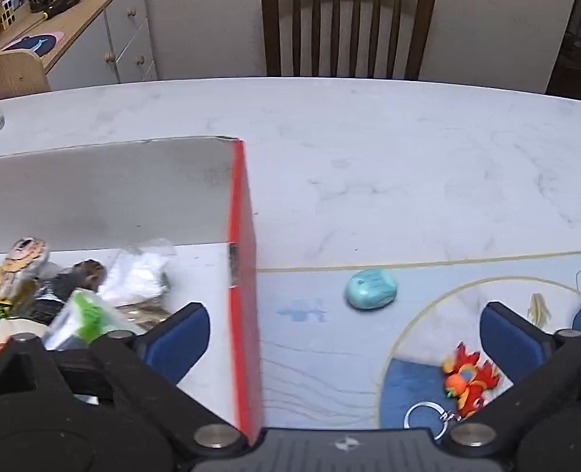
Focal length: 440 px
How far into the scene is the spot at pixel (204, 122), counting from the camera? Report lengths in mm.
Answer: 495 mm.
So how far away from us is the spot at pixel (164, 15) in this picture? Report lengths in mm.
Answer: 1079 mm.
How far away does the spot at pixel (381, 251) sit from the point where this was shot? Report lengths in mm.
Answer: 367 mm.
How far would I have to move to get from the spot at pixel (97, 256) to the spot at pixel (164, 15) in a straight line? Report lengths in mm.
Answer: 971 mm.
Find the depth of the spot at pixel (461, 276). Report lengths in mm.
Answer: 346 mm.
